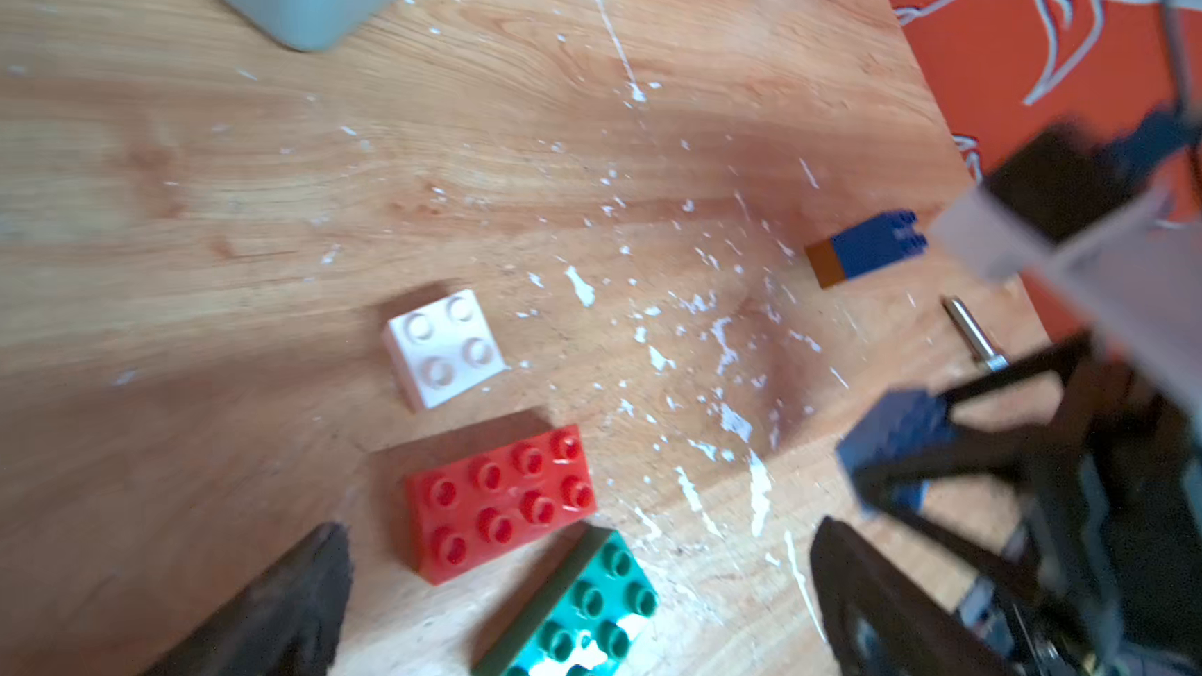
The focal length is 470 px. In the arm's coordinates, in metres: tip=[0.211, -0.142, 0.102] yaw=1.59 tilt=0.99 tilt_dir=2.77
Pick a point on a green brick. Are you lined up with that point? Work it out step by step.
Green brick: pixel (551, 661)
Going straight down, the gripper lands at: (462, 526)
Offset right in the picture ≈ 0.034 m
Offset up in the picture ≈ -0.040 m
Picture right, in the arm's axes = (cos(yaw), sin(yaw)) = (cos(1.59), sin(1.59)) = (-0.019, 1.000)
Picture up, in the arm's axes = (-sin(yaw), cos(yaw)) = (-1.000, -0.019)
Move = offset right × picture right + offset up × picture up = 0.034 × (-0.019, 1.000) + (-0.040) × (-1.000, -0.019) = (0.039, 0.035) m
Goal = tip + move = (0.211, -0.142) + (0.039, 0.035) = (0.250, -0.107) m
Distance to move = √(0.039² + 0.035²) = 0.052 m
Lined up (within 0.02 m)? 0.052 ≥ 0.02, so no
